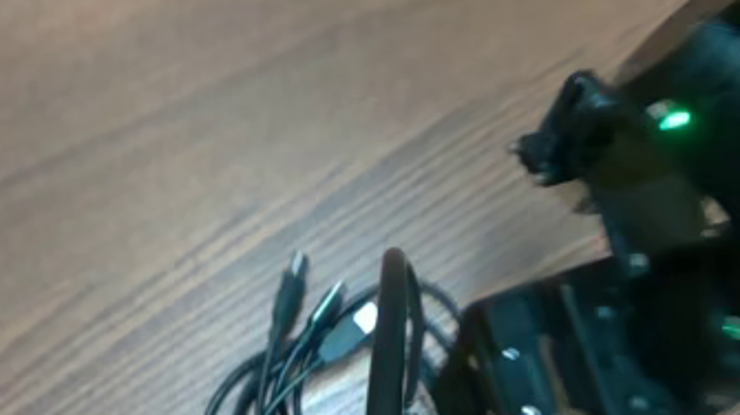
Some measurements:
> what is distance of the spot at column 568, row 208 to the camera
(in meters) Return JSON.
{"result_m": 0.465}
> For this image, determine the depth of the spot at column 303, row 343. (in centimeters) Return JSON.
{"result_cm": 41.7}
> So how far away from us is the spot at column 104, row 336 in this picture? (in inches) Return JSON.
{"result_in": 16.4}
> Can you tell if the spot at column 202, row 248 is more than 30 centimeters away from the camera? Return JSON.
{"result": true}
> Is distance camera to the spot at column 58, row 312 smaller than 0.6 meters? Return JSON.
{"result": true}
